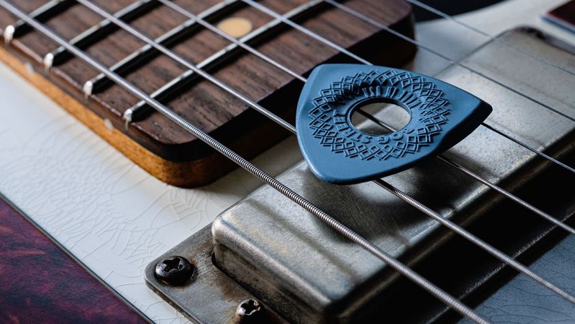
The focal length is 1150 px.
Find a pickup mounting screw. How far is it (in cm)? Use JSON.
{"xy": [174, 270], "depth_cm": 16.8}
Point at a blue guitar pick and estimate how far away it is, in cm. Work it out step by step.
Pixel: (379, 151)
Edge pixels: (297, 127), (491, 109)
Span in the image = √((491 − 297)² + (127 − 109)²) = 195 px
True span ≈ 2.8 cm
Depth = focal length × true span ÷ span in the image = 1150 × 2.8 ÷ 195 = 16.5 cm
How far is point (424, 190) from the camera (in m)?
0.16
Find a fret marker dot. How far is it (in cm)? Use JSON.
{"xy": [235, 27], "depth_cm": 20.8}
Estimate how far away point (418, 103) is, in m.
0.17
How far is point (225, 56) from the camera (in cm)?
19.8
